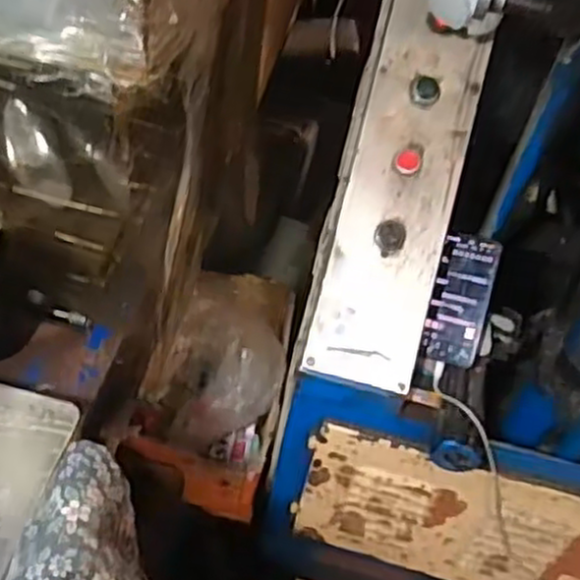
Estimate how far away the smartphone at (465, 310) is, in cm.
92.3
